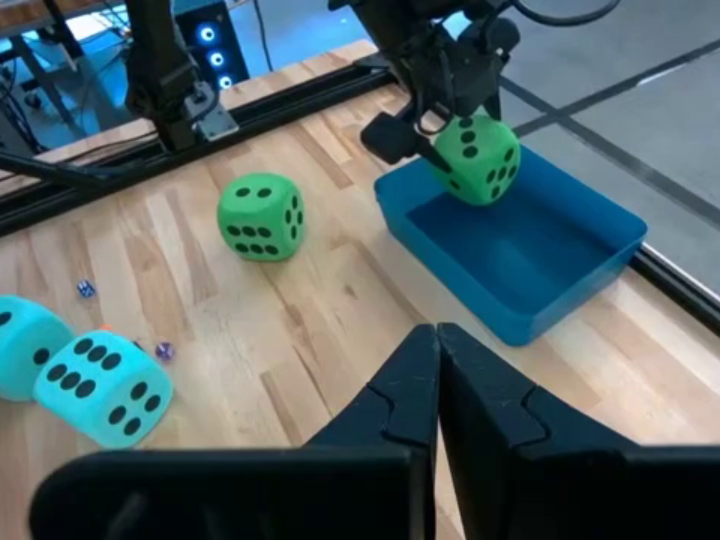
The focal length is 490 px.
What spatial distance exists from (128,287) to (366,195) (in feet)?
1.050

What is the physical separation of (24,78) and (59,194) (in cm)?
204.1

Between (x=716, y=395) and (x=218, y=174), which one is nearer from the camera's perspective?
(x=716, y=395)

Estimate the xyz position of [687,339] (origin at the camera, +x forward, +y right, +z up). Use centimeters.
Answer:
(45.5, 32.3, -6.9)

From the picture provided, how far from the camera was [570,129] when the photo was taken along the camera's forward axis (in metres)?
2.065

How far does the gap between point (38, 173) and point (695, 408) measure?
82.3 cm

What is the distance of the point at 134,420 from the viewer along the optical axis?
46.2cm

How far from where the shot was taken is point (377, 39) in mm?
440

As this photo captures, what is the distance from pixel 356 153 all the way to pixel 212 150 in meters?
0.233

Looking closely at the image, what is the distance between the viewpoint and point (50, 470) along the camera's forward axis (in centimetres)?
47.5

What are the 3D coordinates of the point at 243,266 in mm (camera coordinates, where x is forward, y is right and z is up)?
(613, -141, 5)

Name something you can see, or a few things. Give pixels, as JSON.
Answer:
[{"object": "tray", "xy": [581, 270]}]

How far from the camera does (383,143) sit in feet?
1.566

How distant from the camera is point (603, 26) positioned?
260.0 cm

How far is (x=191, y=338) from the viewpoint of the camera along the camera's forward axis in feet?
1.810

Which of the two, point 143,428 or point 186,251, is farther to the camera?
point 186,251

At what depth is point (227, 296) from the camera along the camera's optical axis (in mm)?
585

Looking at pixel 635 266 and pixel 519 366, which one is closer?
pixel 519 366
